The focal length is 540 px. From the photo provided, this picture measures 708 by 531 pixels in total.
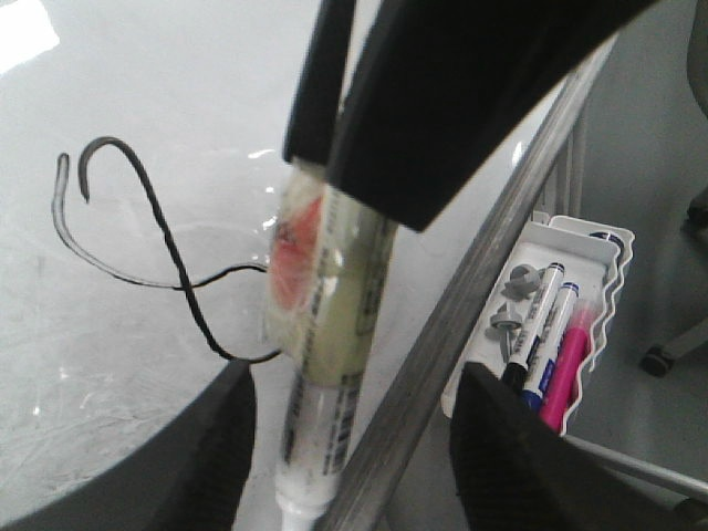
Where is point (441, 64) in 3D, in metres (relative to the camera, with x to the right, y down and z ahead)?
(0.013, -0.027, 0.082)

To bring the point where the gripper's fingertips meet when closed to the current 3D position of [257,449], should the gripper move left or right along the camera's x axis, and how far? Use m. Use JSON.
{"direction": "left", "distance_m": 0.033}

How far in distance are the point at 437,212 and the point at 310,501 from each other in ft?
0.227

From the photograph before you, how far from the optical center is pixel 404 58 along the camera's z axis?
8.2 cm

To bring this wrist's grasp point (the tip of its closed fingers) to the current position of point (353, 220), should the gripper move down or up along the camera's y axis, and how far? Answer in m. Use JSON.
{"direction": "up", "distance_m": 0.037}

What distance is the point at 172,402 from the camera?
6.98 inches

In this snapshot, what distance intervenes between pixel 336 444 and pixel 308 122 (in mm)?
67

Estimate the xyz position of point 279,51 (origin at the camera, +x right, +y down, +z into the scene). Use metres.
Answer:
(-0.035, -0.089, 0.254)

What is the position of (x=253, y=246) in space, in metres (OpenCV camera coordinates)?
(-0.039, 0.001, 0.212)

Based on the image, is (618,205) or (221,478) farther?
(618,205)

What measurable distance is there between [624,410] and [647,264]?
1.398ft

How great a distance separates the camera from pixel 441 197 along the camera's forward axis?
0.094 m

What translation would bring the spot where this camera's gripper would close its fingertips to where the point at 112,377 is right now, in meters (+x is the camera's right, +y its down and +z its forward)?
(-0.075, 0.009, 0.054)

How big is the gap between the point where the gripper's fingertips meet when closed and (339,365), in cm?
1.1

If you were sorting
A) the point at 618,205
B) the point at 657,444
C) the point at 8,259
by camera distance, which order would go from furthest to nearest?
the point at 618,205
the point at 657,444
the point at 8,259

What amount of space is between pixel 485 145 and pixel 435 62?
1.5 centimetres

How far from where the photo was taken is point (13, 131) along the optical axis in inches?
7.02

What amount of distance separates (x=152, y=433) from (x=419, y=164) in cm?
13.1

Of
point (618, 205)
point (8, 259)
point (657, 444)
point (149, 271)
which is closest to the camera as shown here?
point (8, 259)

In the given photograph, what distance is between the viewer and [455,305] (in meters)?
0.257

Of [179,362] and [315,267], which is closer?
[315,267]

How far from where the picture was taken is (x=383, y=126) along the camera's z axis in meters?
0.087

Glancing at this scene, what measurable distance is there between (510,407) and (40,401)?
0.442 feet

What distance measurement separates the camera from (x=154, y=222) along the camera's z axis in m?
0.194

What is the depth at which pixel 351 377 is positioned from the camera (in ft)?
0.367

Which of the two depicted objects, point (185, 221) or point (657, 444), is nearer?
point (185, 221)

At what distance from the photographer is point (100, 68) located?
20.2cm
